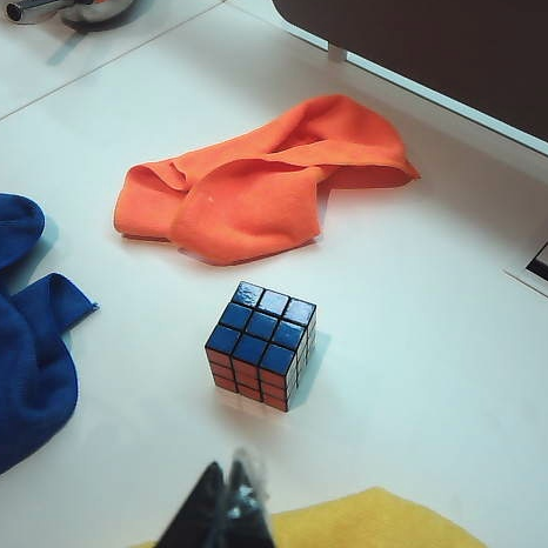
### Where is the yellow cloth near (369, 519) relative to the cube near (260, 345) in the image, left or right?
Right.

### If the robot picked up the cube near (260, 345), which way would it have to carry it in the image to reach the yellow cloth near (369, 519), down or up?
Down.

